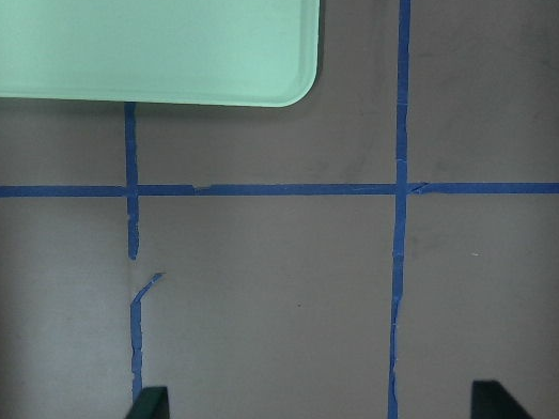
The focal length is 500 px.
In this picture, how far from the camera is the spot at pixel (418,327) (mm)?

Roughly 471 mm.

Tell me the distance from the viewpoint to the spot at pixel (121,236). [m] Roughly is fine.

Roughly 0.45 m.

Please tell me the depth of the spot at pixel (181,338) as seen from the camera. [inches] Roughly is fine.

Roughly 18 in.

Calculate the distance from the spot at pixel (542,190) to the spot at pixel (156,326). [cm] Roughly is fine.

Roughly 38 cm.

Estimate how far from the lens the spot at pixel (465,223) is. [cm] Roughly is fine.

Roughly 46 cm.

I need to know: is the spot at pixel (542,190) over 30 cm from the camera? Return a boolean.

True

